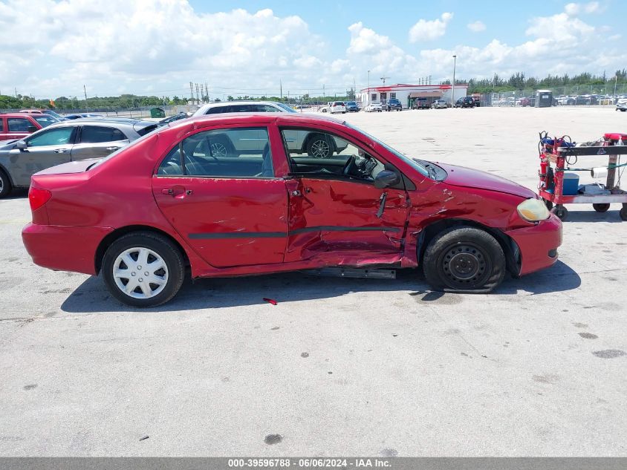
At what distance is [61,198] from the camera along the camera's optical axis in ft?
14.8

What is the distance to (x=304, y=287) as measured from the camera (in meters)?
5.14

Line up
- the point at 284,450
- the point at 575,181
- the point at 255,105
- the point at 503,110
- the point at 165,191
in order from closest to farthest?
1. the point at 284,450
2. the point at 165,191
3. the point at 575,181
4. the point at 255,105
5. the point at 503,110

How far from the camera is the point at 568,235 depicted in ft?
22.7

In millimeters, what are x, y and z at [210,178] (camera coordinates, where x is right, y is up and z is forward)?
(-921, 506, 4534)

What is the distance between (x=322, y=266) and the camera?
4.80 m

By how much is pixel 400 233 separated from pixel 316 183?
92 centimetres

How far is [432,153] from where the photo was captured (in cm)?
1616

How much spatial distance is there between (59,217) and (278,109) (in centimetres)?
981

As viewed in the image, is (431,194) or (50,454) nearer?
(50,454)

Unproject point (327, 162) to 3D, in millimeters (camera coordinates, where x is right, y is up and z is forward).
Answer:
(130, 680, 4777)

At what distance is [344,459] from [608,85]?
8077 centimetres

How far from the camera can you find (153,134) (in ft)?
15.2

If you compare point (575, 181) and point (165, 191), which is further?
point (575, 181)

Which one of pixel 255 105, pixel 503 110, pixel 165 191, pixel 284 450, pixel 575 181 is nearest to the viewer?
pixel 284 450

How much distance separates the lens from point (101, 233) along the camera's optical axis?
4.53 m

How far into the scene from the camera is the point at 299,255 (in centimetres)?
473

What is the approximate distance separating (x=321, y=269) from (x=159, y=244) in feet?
4.98

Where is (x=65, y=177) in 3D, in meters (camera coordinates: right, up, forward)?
(-2.26, 0.53, 4.62)

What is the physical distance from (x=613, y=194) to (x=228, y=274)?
6.08m

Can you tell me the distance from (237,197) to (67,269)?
68.7 inches

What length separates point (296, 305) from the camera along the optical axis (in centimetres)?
470

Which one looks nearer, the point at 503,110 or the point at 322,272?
the point at 322,272
